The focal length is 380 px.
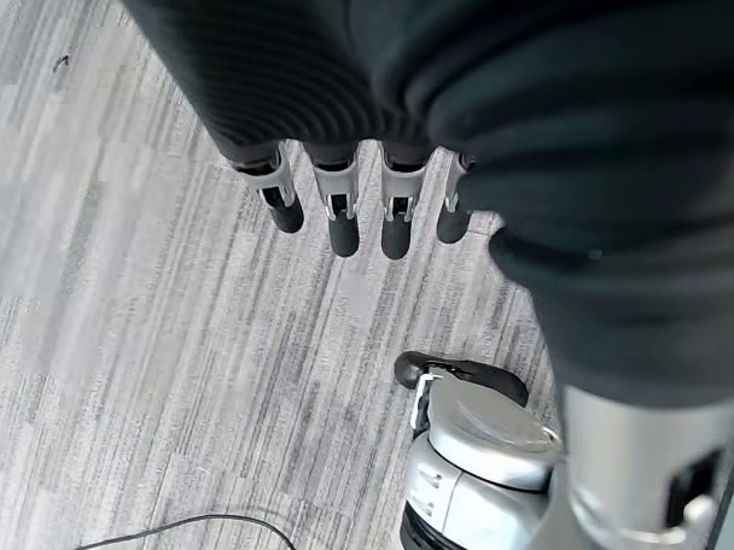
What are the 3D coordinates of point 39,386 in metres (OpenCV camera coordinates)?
(-0.545, 0.187, 0.635)

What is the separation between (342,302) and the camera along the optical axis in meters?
0.560

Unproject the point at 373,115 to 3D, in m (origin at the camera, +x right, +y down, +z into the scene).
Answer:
(0.002, -0.034, 0.082)

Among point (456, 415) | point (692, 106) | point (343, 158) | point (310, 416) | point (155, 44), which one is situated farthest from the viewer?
point (310, 416)

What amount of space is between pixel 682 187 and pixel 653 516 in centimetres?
7.3

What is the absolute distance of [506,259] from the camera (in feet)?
0.235

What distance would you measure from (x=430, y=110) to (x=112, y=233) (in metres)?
0.702

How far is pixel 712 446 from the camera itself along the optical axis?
0.068 meters

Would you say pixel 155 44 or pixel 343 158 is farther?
pixel 343 158

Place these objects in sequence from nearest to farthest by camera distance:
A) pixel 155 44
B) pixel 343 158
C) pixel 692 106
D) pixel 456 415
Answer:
pixel 692 106 → pixel 155 44 → pixel 343 158 → pixel 456 415

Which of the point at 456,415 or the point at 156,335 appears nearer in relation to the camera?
the point at 456,415

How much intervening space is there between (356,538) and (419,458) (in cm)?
37.0

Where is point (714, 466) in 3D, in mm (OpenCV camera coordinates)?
(68, 38, 70)

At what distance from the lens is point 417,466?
271 mm

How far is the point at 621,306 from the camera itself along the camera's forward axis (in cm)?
5.9

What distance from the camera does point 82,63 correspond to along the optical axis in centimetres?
66.2

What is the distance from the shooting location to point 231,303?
58.6cm

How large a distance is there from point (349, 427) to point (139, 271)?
1.351 ft

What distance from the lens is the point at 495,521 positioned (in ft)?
0.739

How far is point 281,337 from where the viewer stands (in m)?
0.568

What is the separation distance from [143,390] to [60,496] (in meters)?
0.243

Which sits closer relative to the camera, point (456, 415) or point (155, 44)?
point (155, 44)

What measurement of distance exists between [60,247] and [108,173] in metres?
0.146
